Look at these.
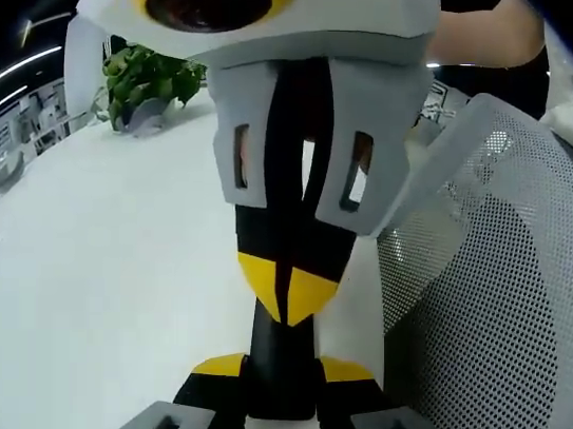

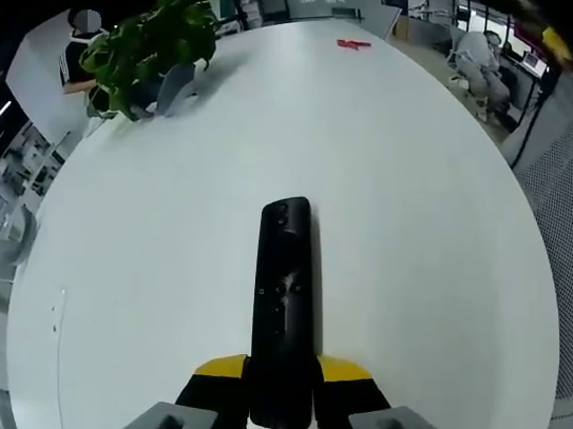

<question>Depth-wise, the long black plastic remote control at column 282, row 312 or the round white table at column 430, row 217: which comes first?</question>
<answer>The long black plastic remote control, it seems.</answer>
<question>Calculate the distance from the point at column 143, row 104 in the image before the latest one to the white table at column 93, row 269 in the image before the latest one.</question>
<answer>Around 0.404 metres.</answer>
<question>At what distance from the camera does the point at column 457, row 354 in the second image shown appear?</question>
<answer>0.092 metres or so.</answer>
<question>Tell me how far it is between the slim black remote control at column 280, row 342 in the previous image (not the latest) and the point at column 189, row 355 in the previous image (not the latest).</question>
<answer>I get 0.059 metres.</answer>
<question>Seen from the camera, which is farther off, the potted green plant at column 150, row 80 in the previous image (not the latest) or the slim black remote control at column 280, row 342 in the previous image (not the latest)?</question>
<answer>The potted green plant is more distant.</answer>
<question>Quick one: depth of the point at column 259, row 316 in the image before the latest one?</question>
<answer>It's 0.129 metres away.</answer>
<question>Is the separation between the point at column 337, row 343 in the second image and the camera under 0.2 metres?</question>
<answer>yes</answer>
